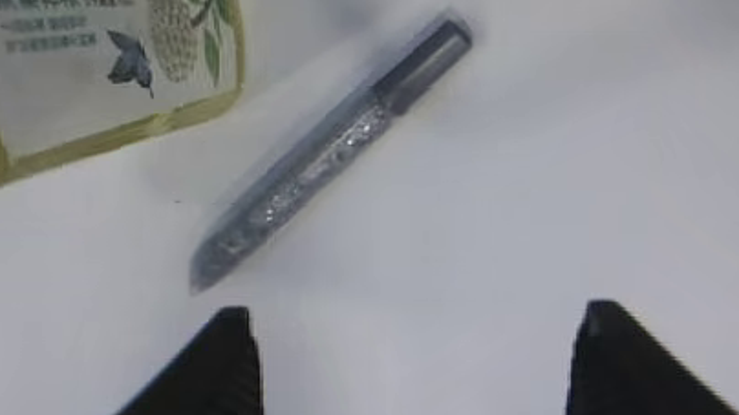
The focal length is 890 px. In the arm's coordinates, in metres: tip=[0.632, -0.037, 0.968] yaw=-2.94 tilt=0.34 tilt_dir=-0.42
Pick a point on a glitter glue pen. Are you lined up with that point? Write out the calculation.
Glitter glue pen: at (332, 150)
Where the gripper would land: (548, 102)
Offset right in the picture ≈ -0.068 m
Offset up in the picture ≈ -0.017 m
Picture right, in the arm's axes = (cos(yaw), sin(yaw)) = (cos(-2.94), sin(-2.94)) = (-0.980, -0.200)
Picture up, in the arm's axes = (-sin(yaw), cos(yaw)) = (0.200, -0.980)
Move = offset right * picture right + offset up * picture up = -0.068 * (-0.980, -0.200) + (-0.017) * (0.200, -0.980) = (0.063, 0.030) m
New position = tip + move = (0.632, -0.037) + (0.063, 0.030) = (0.695, -0.007) m
Distance to move = sqrt(0.063^2 + 0.030^2) = 0.070 m
Lined up (within 0.02 m)? 0.070 >= 0.02, so no
